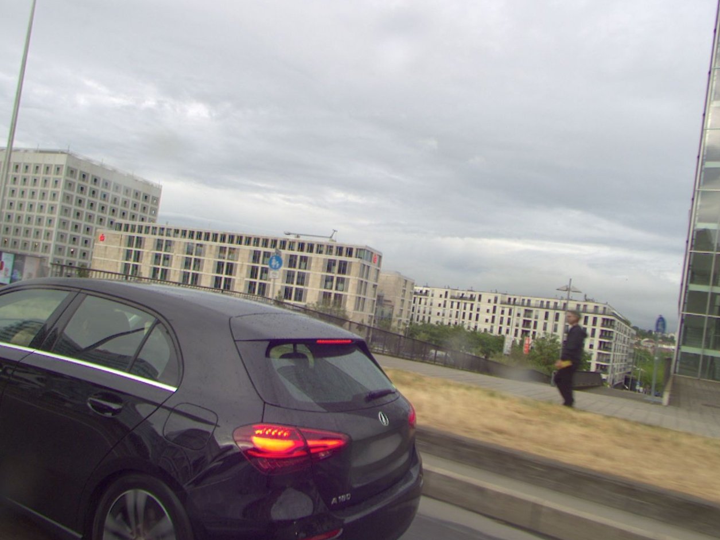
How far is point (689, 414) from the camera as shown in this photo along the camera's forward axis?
1610 cm

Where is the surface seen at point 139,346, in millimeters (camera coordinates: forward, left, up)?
(3146, 1257, -419)

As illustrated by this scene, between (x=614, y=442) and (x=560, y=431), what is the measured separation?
0.58 meters

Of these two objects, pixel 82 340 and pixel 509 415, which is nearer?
pixel 82 340

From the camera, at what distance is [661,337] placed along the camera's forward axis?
18.2m

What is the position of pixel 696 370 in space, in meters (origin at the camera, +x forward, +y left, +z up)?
(37.66, -21.76, -6.39)

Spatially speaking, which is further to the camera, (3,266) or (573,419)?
(3,266)

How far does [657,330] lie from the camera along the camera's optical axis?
708 inches

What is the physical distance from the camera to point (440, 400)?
7.01 m

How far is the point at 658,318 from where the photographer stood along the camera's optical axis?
58.7 ft

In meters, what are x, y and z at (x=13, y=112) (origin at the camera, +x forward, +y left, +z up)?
(16.90, 10.55, 4.58)

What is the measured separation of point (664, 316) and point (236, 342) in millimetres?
18638

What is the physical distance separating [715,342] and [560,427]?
3611 cm

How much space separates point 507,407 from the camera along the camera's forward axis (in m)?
7.74

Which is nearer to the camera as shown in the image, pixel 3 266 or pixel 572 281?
pixel 3 266

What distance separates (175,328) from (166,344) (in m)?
0.11

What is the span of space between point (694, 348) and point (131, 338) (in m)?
38.7

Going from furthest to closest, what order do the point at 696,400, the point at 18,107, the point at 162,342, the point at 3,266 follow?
the point at 696,400
the point at 18,107
the point at 3,266
the point at 162,342

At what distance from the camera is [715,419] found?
1572 centimetres

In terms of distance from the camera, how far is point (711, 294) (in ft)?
114

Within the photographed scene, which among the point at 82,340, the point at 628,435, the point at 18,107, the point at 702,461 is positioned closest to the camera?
the point at 82,340

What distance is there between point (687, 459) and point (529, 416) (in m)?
1.77

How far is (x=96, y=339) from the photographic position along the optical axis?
3292mm
